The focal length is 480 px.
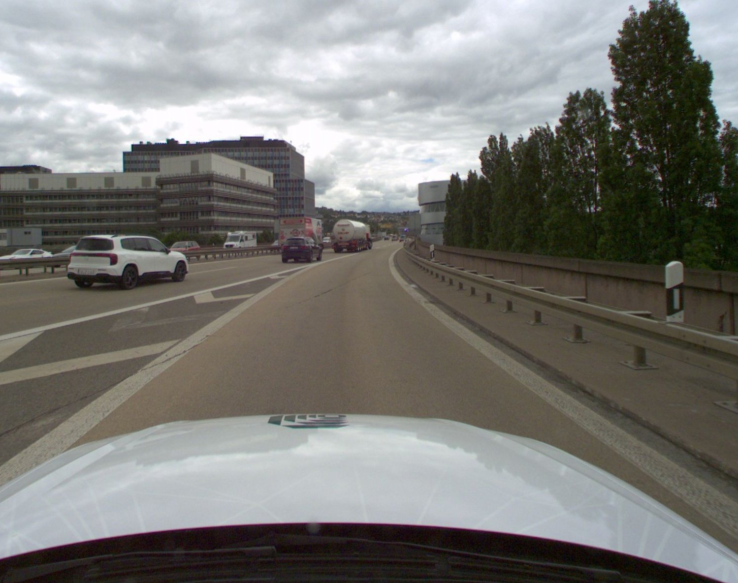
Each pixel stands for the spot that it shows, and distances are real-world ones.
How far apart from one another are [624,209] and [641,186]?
1443 mm

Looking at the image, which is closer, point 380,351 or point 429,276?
point 380,351

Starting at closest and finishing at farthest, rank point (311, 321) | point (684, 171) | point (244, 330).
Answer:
1. point (244, 330)
2. point (311, 321)
3. point (684, 171)

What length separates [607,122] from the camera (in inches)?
1427

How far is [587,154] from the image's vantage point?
36.4 meters

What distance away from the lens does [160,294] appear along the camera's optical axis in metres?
12.6

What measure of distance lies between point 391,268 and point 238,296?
484 inches

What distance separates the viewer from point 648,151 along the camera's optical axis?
2827 centimetres

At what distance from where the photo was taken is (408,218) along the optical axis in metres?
51.0

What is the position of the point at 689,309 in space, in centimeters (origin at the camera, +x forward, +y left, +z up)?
(656, -386, -17)

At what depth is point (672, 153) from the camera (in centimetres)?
2818

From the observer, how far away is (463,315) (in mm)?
9819

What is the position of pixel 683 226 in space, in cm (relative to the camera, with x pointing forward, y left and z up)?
(2892, -1700, 370)

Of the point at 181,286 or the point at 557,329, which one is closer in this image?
the point at 557,329

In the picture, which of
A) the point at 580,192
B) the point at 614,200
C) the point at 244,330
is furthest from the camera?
the point at 580,192

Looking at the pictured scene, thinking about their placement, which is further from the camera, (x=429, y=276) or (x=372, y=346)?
(x=429, y=276)

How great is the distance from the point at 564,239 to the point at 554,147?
7.41 m

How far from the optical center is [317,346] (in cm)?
700

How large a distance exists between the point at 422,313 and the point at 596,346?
3.83m

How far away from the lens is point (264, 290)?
14002 mm

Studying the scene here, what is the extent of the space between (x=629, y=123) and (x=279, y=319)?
1071 inches

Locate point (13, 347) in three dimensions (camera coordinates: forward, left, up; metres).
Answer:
(6.23, 5.02, -0.81)

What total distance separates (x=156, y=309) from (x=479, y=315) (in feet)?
22.1
